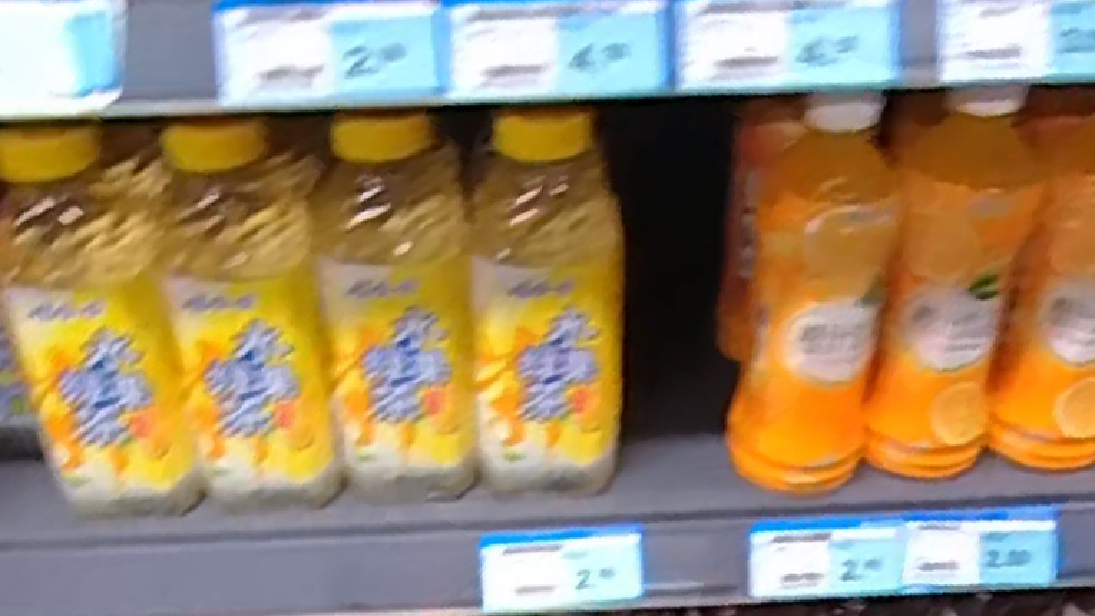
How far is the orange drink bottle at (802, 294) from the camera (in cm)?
55.1
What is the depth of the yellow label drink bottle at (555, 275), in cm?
54.4
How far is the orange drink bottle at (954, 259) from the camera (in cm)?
55.0
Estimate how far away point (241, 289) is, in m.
0.509
